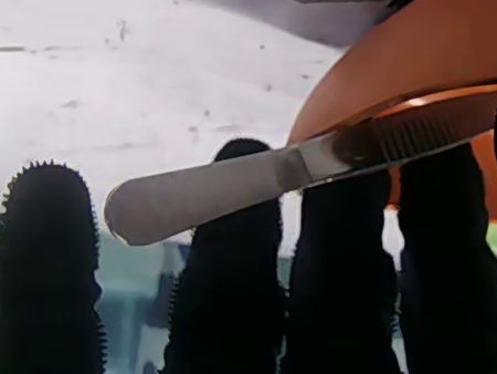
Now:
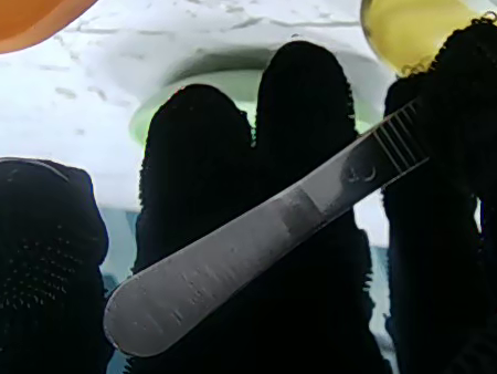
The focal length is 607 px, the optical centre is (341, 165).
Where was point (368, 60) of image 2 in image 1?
out of view
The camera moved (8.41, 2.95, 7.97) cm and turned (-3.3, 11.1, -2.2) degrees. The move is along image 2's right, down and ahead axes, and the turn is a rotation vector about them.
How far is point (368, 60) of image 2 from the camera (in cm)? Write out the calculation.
Match in image 1: out of view, so can't triangulate
Estimated depth ≈ 19.2 cm
